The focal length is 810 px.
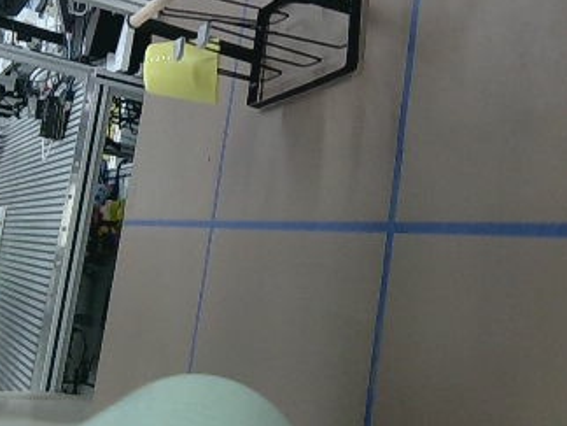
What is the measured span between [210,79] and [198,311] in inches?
13.21

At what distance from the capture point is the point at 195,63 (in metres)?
0.90

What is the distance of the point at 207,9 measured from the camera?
1235mm

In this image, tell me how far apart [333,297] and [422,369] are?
5.95 inches

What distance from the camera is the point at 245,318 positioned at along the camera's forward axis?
960 millimetres

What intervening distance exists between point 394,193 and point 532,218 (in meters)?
0.17

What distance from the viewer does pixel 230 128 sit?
1.08 m

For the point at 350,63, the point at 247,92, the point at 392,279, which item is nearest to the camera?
the point at 392,279

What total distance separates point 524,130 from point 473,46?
0.332 ft

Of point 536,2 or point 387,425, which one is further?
point 387,425

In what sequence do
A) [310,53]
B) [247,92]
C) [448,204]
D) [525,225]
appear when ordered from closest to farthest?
[525,225], [448,204], [310,53], [247,92]

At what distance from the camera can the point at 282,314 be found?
2.891 feet

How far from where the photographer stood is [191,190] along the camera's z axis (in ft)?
3.87

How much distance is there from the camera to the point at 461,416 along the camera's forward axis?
620 mm

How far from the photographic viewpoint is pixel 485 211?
2.058ft

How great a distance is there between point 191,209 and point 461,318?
1.975 feet

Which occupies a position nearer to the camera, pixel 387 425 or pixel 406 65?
pixel 387 425

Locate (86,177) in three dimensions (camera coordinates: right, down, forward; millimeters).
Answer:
(-487, -86, 1981)

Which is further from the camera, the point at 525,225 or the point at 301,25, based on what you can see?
the point at 301,25

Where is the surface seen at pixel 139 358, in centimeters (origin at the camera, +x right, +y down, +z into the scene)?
(-22.3, 22.3, 125.9)

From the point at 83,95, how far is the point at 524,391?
1.66 meters

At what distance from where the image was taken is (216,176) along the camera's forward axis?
1.10m

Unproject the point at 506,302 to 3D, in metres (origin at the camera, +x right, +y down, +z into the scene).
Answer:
(0.161, 0.064, 0.596)
